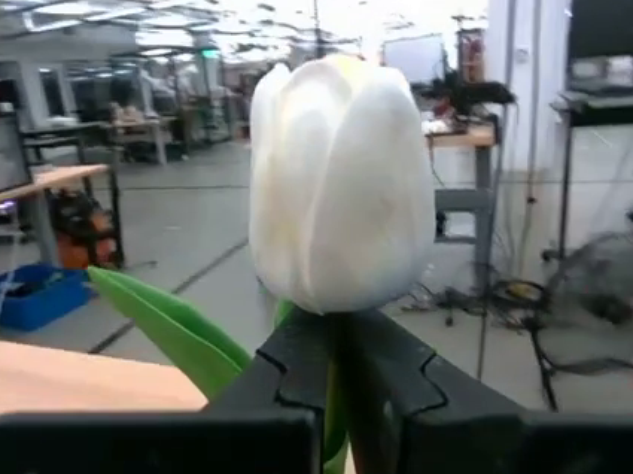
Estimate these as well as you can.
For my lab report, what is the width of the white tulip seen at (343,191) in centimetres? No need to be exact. 3
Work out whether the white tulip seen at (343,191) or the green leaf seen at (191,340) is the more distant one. green leaf
